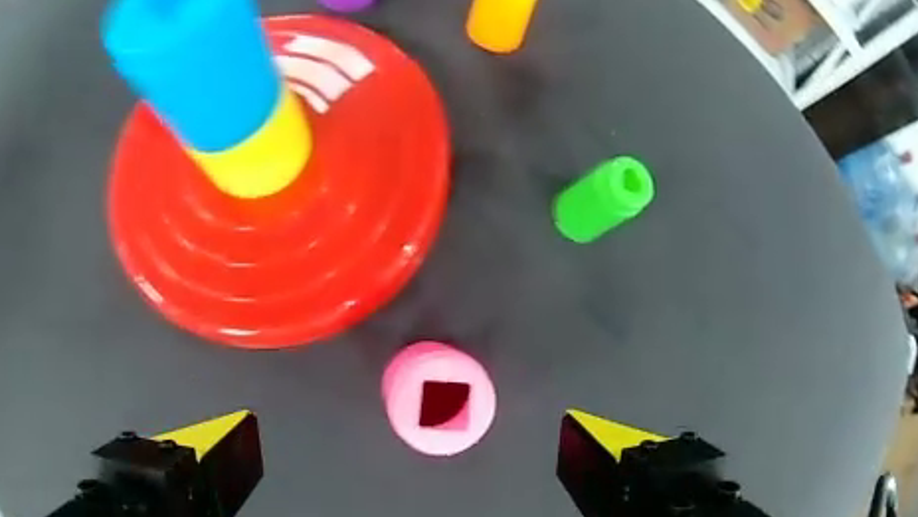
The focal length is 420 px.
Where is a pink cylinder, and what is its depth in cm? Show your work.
Location: (440, 395)
Edges: (399, 435), (473, 361)
Size in pixels = sqrt((473 - 399)^2 + (435 - 361)^2) = 105 px
True size ≈ 3.4 cm
Depth = focal length * true size / size in pixels = 420 * 3.4 / 105 = 13.6 cm
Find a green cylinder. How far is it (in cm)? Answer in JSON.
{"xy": [608, 197], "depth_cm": 15.4}
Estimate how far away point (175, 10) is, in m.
0.074
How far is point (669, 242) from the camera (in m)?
0.203
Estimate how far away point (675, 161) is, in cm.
21.1
